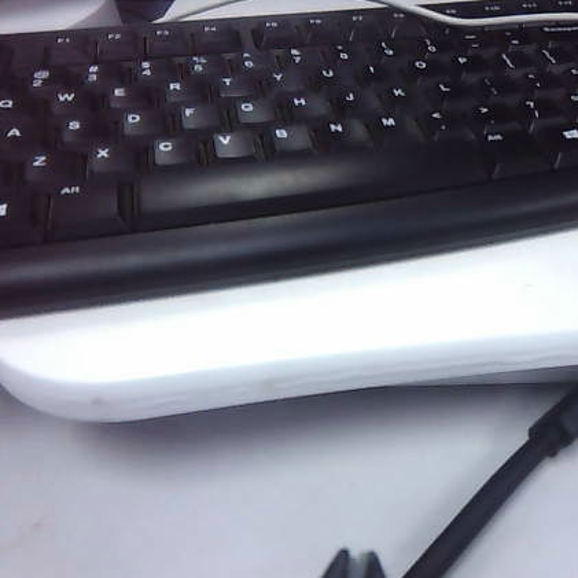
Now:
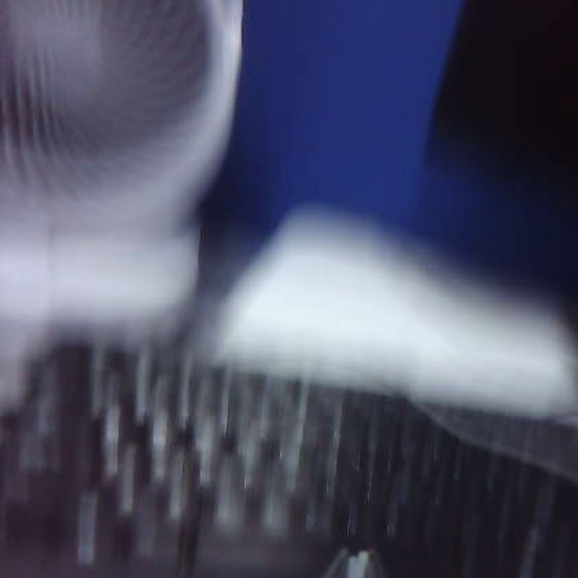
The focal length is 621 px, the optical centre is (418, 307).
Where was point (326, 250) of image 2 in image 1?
out of view
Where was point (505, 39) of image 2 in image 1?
out of view
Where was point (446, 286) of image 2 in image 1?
out of view
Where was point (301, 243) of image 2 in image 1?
out of view
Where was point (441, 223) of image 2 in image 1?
out of view
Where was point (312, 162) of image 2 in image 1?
out of view
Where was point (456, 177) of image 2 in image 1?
out of view
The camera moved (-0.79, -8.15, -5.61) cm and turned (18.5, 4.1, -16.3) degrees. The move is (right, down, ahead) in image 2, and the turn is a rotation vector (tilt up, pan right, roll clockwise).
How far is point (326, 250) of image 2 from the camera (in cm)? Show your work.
Same point in image 1: out of view, so can't triangulate
Depth by eye ≈ 55.2 cm
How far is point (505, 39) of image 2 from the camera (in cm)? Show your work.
Same point in image 1: out of view, so can't triangulate
Depth by eye ≈ 43.4 cm
